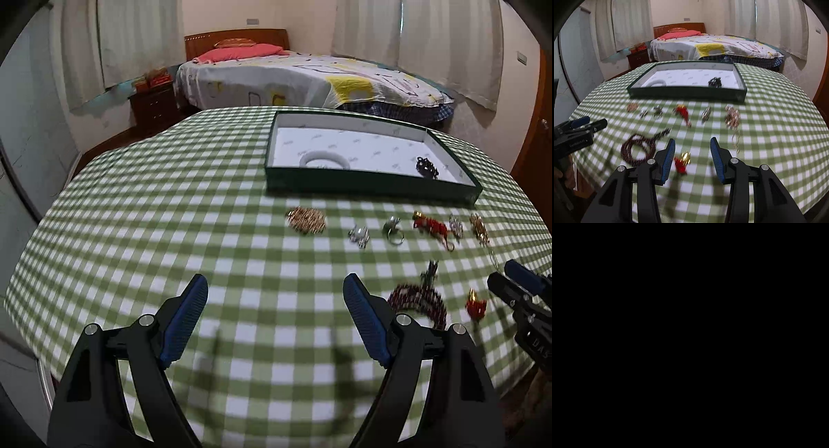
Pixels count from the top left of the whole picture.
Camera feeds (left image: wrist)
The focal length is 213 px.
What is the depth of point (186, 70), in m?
1.478
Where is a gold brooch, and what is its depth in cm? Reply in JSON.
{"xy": [306, 220], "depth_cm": 21.3}
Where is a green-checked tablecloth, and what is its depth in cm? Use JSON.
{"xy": [145, 214], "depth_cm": 23.0}
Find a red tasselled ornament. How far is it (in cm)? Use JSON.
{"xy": [433, 227], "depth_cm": 19.0}
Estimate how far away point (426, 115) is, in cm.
93.3
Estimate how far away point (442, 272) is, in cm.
16.3
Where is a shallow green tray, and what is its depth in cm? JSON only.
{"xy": [373, 182], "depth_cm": 22.4}
